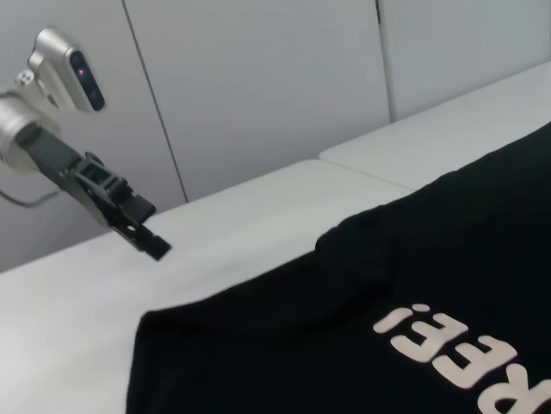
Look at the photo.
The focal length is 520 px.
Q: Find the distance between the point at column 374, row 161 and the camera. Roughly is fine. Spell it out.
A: Eighty centimetres.
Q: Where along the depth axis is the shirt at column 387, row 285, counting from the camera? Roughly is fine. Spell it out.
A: Forty-eight centimetres.
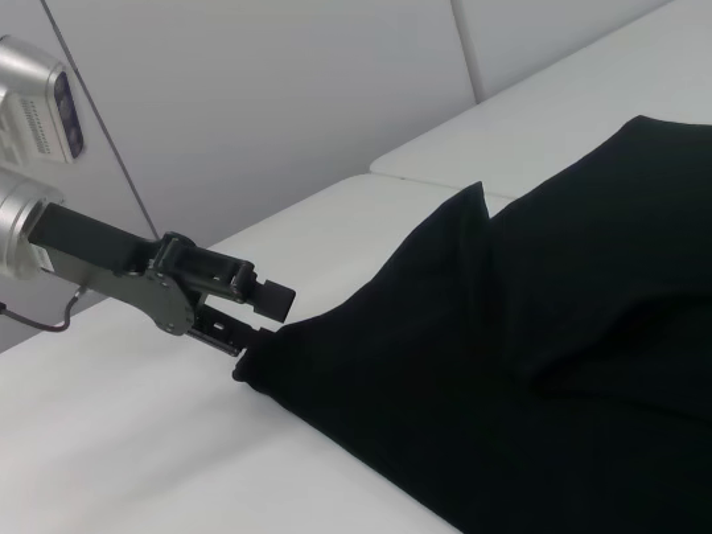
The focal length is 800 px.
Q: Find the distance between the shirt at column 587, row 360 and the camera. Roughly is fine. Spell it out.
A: Forty-two centimetres.
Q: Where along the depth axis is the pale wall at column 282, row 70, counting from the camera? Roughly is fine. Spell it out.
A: Eighty-six centimetres.
